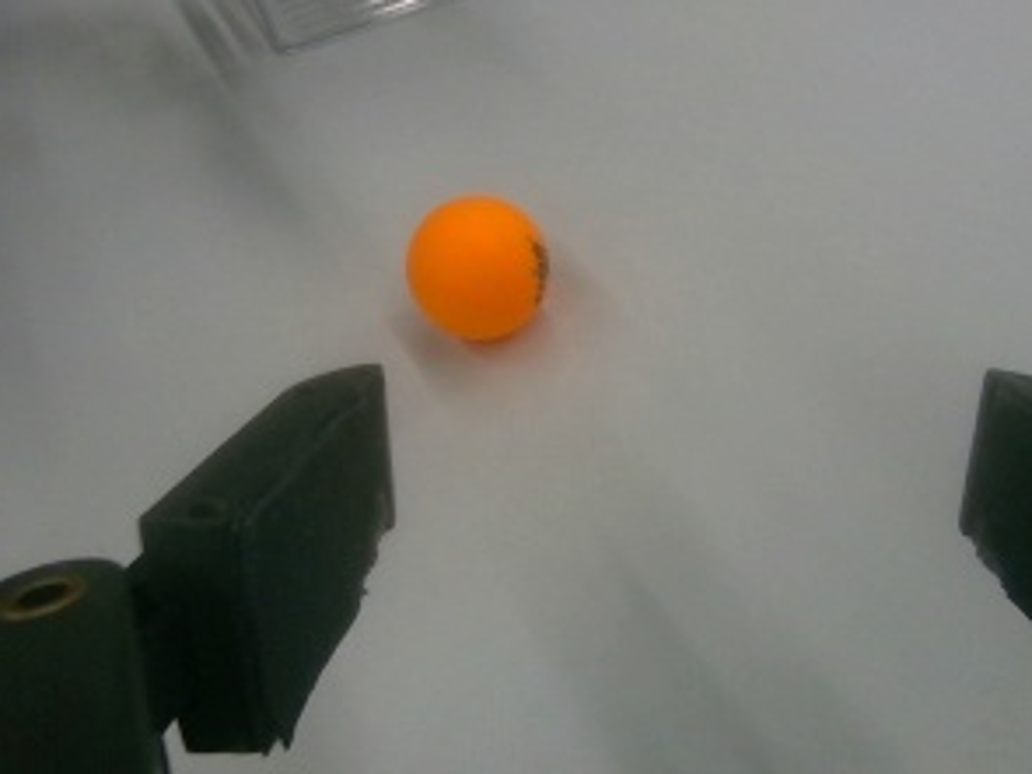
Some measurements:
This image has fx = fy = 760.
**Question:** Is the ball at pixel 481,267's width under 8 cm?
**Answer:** yes

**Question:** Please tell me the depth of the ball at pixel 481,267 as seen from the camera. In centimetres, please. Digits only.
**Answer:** 20.1

